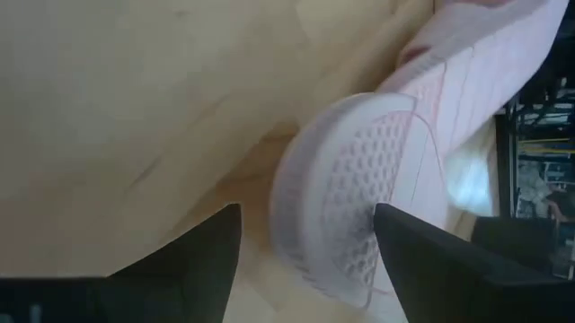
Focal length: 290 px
1. Guess how far pixel (x=412, y=300) is from the lens. No need to be exact.
3 inches
2. What depth would a depth sensor at the camera report for pixel (x=480, y=110)? No need to be exact.
9 inches
3. Which is closer: pixel (x=385, y=108), pixel (x=239, y=176)?
pixel (x=385, y=108)
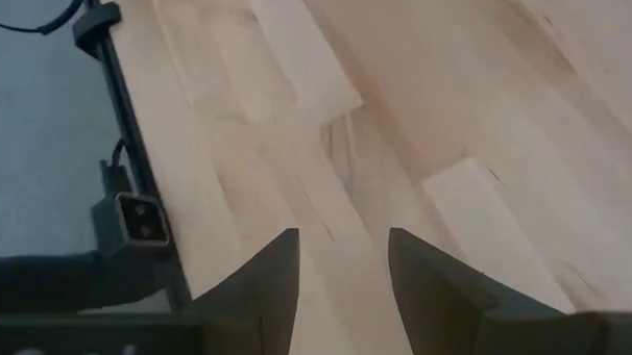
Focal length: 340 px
4. Guess how far pixel (x=442, y=157) is from the lens. No need to be exact.
10 inches
5. What depth would a depth sensor at the camera report for pixel (x=119, y=71)? No need to be exact.
14 inches
6. Which is closer: pixel (x=443, y=163), pixel (x=334, y=101)?
pixel (x=443, y=163)
